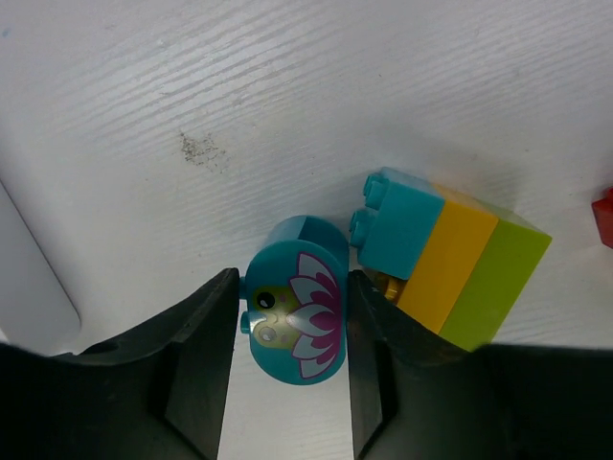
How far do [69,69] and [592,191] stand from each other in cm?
21.1

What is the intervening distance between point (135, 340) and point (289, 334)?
0.072 m

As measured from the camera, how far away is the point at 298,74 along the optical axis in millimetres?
140

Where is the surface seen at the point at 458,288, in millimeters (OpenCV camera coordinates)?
(54, 18, 129)

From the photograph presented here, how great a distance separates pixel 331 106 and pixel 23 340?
0.538 ft

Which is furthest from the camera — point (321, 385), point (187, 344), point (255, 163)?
point (321, 385)

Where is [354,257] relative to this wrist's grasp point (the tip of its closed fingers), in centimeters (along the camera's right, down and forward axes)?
(2.8, -0.8, 1.2)

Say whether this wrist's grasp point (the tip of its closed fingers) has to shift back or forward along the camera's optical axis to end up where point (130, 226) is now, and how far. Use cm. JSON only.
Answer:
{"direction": "forward", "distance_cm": 1.9}

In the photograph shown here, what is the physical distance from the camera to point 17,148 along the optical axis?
0.530 ft

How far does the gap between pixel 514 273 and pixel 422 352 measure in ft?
0.238

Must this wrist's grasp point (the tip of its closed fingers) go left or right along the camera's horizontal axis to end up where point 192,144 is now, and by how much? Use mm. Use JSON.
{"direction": "left", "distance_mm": 40}

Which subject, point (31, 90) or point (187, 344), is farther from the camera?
point (31, 90)

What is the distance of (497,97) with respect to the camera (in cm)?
13.6

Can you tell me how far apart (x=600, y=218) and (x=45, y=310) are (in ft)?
0.795

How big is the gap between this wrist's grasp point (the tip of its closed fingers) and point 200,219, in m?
0.048

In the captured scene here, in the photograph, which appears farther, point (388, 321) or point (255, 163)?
point (255, 163)

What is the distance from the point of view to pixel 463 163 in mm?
145

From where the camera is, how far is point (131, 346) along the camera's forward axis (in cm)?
7.4

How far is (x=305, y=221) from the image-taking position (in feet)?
0.491

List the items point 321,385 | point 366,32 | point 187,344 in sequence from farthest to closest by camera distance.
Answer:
1. point 321,385
2. point 366,32
3. point 187,344

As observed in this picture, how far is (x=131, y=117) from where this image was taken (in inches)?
5.98

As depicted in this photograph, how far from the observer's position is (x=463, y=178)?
14.7cm

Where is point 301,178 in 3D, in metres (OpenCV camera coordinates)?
(-0.001, -0.023, 0.153)

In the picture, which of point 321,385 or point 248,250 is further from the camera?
point 321,385

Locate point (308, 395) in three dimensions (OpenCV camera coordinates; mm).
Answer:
(3, 81, 190)

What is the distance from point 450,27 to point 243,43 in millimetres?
74

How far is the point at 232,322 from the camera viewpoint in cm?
13.4
